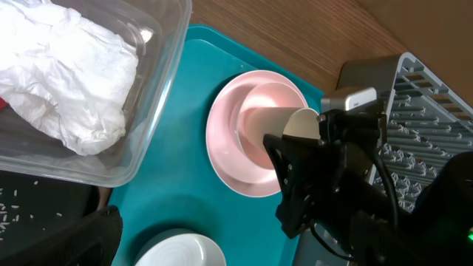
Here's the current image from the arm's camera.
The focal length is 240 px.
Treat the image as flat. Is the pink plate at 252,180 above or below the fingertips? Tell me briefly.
The pink plate at 252,180 appears above the fingertips in the image.

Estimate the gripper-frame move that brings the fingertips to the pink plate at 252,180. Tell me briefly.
It's 23 mm right, 152 mm down and 226 mm forward.

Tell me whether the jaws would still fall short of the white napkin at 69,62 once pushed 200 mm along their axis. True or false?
False.

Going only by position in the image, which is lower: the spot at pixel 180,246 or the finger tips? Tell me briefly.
The spot at pixel 180,246 is lower in the image.

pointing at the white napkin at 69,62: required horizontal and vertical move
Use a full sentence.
The alignment correction needed for the white napkin at 69,62 in the gripper's frame is 159 mm left and 34 mm up.

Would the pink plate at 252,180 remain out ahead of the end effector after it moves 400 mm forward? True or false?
False.

